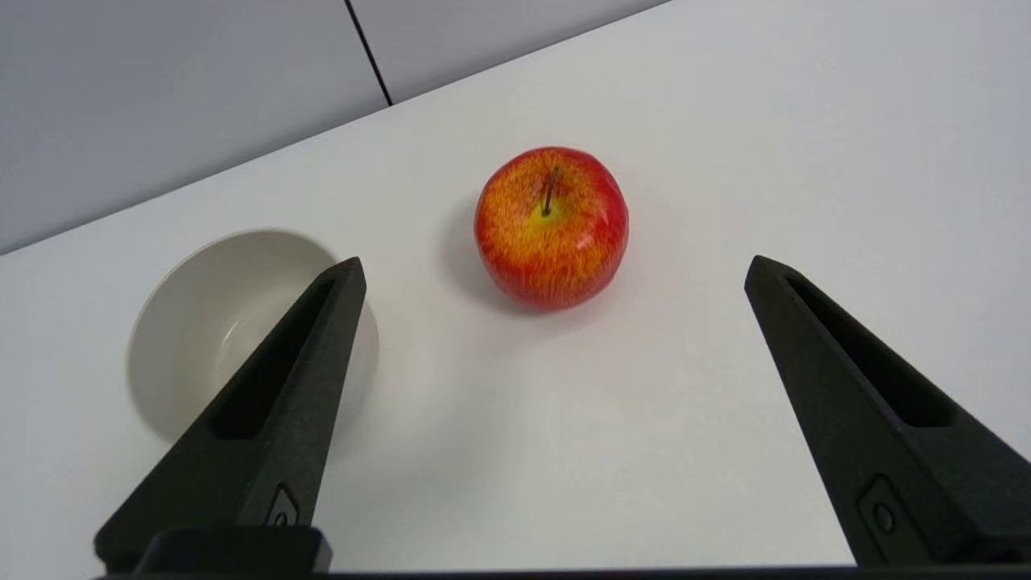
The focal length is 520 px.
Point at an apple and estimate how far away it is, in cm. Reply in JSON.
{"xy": [551, 228], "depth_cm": 24.2}
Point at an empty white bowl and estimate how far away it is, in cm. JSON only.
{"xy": [200, 322], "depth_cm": 27.9}
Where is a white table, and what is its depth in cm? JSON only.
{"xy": [724, 162], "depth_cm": 32.7}
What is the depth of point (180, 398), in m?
0.261
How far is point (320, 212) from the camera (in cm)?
33.7
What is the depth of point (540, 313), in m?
0.296
